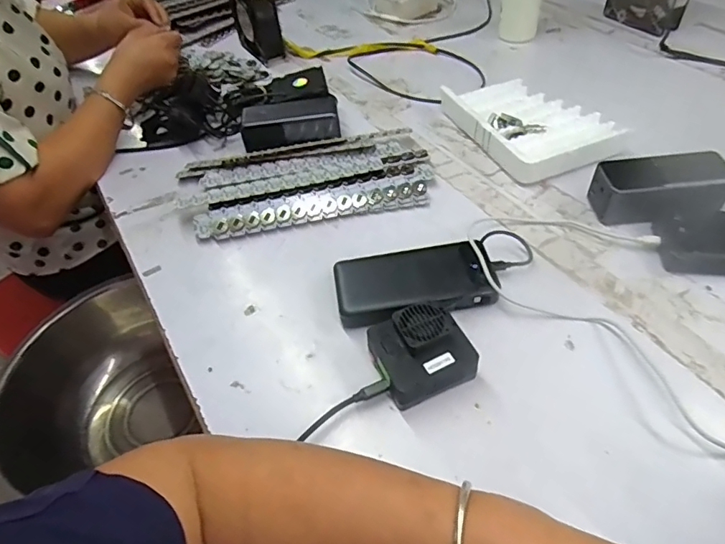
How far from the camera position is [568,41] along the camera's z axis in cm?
83.9

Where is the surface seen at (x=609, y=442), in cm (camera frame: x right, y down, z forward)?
(19.3, 13.3, 39.0)

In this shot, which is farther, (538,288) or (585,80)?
(585,80)

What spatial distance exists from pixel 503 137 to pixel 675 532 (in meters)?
0.45

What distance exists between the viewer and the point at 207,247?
0.57 meters

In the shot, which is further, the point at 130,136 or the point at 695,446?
the point at 130,136

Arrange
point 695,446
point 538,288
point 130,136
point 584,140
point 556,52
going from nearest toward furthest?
point 695,446 → point 538,288 → point 584,140 → point 130,136 → point 556,52

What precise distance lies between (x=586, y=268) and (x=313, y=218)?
0.30m

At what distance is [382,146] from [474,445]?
39.8 cm

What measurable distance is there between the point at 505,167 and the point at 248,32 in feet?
1.85

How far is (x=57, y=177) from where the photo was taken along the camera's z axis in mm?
634

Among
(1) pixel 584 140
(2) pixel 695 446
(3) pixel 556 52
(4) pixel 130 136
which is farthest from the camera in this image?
(3) pixel 556 52

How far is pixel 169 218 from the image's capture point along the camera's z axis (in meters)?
0.61

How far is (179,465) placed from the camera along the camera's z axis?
276mm

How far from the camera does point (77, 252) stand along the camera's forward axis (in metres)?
0.81

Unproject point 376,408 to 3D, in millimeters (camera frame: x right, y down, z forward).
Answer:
(12, 117, 428)

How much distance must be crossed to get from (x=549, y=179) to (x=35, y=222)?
0.65m

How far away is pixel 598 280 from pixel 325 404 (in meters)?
0.29

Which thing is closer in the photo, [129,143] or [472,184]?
[472,184]

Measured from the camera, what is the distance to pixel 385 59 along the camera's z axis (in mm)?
852

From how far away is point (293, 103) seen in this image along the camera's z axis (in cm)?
67.6

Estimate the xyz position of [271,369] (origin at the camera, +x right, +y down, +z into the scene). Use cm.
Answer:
(-8.4, 9.0, 46.0)

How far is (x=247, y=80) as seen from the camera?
0.84 metres
